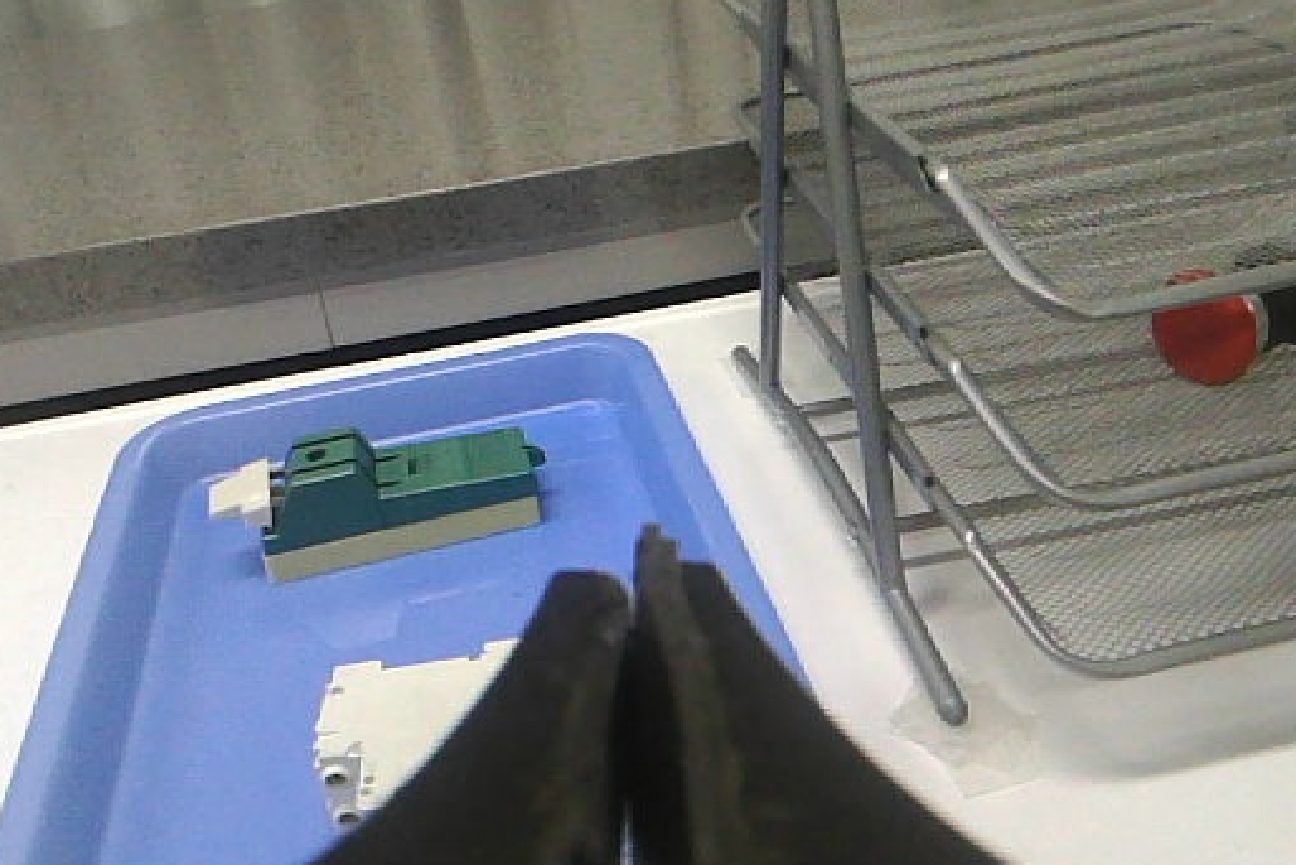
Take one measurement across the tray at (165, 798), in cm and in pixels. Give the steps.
Physical span ≈ 28.4 cm
Edge pixels: (22, 752), (696, 449)
Span in pixels = sqrt((696 - 22)^2 + (752 - 449)^2) = 739 px
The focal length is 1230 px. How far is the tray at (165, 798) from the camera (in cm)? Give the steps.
Distance = focal length * physical span / span in pixels = 1230 * 28.4 / 739 = 47.3 cm
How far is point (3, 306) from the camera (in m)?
0.675
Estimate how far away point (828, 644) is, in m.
0.477
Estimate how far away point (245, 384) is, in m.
0.724
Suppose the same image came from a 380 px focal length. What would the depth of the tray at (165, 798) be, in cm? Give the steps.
Distance = focal length * physical span / span in pixels = 380 * 28.4 / 739 = 14.6 cm
